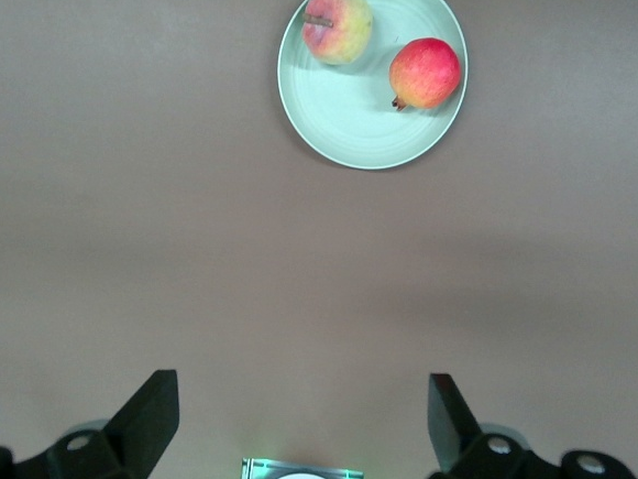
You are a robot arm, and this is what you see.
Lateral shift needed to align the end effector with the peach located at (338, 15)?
0.017 m to the right.
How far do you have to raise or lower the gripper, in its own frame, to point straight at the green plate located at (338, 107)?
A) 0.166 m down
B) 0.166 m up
B
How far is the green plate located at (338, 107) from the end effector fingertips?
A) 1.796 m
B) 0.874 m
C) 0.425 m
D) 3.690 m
C
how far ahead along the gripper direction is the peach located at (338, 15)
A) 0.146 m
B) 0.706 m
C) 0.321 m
C
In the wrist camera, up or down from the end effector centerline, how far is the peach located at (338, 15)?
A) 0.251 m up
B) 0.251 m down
A
